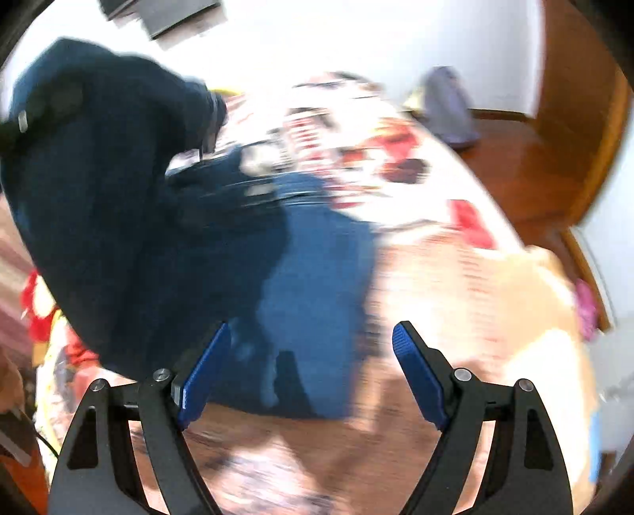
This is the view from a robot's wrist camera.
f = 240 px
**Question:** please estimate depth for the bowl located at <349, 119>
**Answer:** Not in this picture

